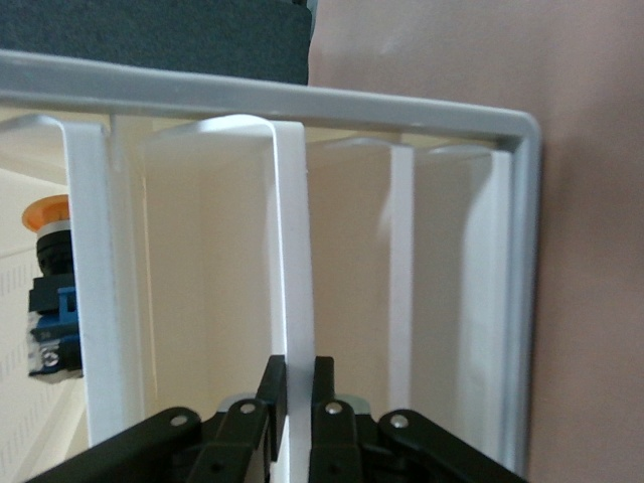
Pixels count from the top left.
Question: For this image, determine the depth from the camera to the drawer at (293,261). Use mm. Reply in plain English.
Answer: Along the camera's viewing axis, the drawer at (293,261) is 145 mm out.

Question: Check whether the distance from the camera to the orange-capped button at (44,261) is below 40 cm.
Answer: Yes.

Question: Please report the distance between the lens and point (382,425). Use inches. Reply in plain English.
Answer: Point (382,425) has a depth from the camera of 4.4 in.

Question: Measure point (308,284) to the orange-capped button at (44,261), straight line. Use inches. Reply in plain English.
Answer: Going straight from point (308,284) to the orange-capped button at (44,261) covers 4.6 in.

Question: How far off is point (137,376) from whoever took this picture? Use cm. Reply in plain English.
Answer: The camera sees point (137,376) at a depth of 14.8 cm.

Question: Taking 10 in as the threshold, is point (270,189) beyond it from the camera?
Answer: No.

